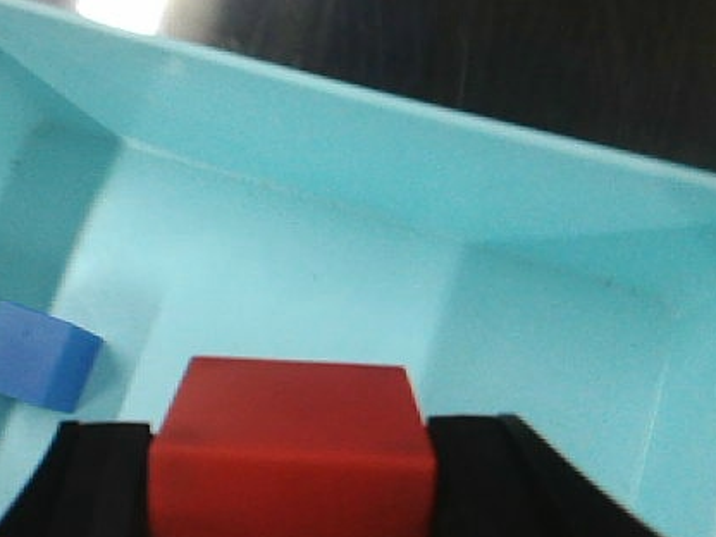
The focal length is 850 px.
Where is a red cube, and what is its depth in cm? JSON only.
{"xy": [291, 470], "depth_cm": 10.4}
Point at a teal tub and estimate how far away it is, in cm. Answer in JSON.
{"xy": [188, 200], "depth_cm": 37.4}
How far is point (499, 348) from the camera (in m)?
0.345
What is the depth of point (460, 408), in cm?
34.0
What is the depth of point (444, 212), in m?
0.330
